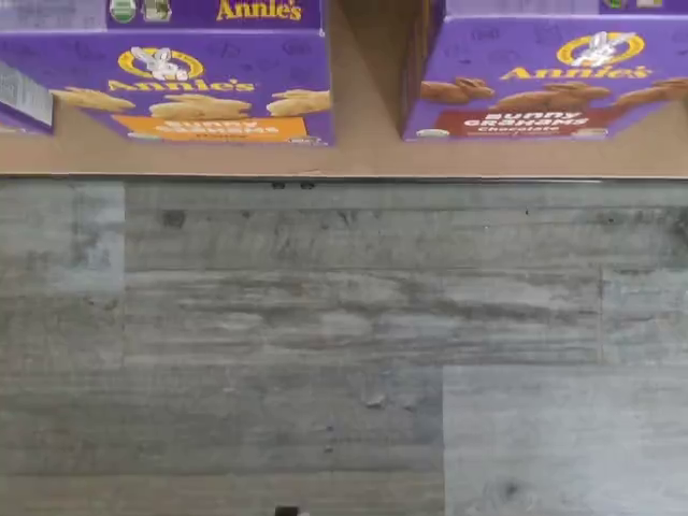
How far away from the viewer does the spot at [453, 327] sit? approximately 50.8 cm
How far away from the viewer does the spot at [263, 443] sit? approximately 50.5 cm
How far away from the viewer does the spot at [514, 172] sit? approximately 44.6 cm
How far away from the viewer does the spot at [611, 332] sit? approximately 50.9 cm
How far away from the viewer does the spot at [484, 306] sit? approximately 50.9 cm
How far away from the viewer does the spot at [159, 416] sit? approximately 50.5 cm
